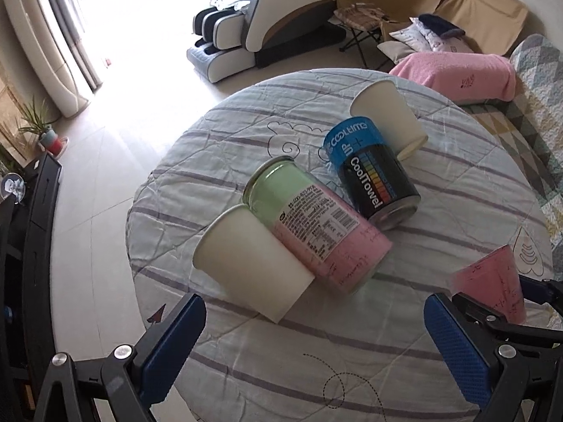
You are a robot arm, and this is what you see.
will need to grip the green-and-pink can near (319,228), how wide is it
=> approx. 2.4 inches
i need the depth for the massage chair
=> approx. 47.6 inches
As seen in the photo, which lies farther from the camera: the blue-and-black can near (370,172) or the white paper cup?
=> the blue-and-black can
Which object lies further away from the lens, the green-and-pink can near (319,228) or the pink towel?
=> the pink towel
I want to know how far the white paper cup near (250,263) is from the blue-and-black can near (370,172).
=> approx. 5.4 inches
